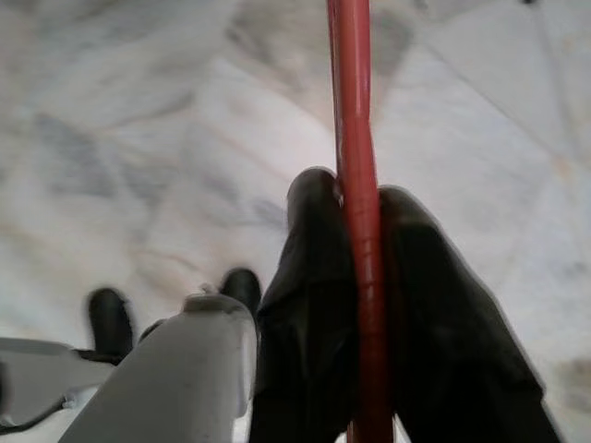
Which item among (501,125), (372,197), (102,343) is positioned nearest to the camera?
(372,197)

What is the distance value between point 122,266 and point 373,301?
2.074 feet

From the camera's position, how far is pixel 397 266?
0.062m

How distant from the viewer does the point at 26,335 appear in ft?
1.981

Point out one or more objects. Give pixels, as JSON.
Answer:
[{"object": "red hanger", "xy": [355, 185]}]

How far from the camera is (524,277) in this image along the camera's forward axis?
65.6 cm

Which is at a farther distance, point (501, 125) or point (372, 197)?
point (501, 125)

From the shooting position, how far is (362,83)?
0.252 ft

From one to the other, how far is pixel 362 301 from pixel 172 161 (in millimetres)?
614

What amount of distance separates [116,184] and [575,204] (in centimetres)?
80.1

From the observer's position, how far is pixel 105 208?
2.032ft

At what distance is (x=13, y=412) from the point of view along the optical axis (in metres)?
0.349

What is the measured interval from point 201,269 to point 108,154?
252 millimetres

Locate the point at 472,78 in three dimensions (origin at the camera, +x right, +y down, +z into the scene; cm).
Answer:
(31.2, -24.9, 67.2)

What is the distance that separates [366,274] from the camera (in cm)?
6.7

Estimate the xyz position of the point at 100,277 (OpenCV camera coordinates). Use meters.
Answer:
(-0.327, 0.100, 0.614)

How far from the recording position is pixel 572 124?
68.1 centimetres
